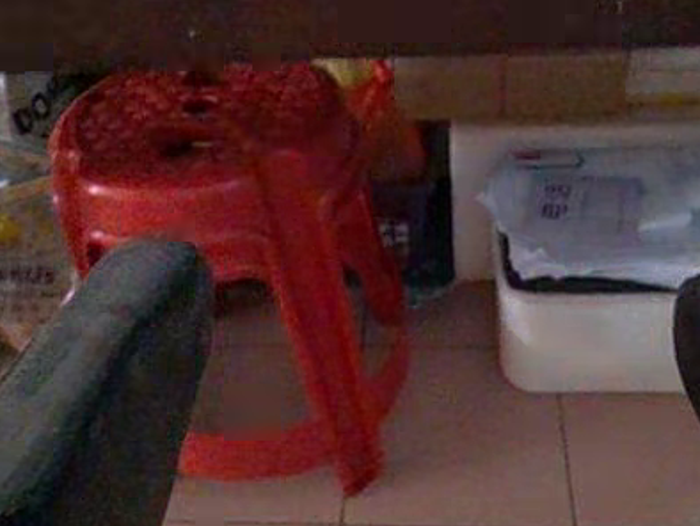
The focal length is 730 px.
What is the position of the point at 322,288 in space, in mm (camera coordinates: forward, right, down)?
(720, -26, 25)

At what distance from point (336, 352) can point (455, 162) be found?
1.190 ft

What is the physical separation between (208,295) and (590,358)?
2.875ft

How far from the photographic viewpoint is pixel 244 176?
0.64m

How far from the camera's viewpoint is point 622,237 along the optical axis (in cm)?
81.0

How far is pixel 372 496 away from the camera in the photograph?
0.91m

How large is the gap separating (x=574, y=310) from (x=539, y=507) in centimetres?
24.2

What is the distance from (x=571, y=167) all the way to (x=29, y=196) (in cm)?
66.9

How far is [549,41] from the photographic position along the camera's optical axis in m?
0.41

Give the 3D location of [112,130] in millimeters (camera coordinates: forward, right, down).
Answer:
(717, -230, -129)

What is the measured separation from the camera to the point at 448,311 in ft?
3.61

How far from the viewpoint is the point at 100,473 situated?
0.224 feet

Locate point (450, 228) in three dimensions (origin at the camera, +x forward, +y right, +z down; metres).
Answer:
(1.104, 0.154, -0.053)

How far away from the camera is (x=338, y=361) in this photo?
0.78 meters

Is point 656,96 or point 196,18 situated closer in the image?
point 196,18

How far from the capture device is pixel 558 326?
34.05 inches

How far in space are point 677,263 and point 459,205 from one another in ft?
1.12

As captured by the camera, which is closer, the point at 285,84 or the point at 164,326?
the point at 164,326

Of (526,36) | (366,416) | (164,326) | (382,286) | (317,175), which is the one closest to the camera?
(164,326)

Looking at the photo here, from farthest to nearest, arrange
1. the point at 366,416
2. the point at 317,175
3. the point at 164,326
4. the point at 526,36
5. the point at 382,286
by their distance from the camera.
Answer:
the point at 382,286, the point at 366,416, the point at 317,175, the point at 526,36, the point at 164,326

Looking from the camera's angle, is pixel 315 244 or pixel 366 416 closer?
pixel 315 244

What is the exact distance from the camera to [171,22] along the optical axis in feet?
1.42

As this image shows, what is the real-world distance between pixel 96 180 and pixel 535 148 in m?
0.56
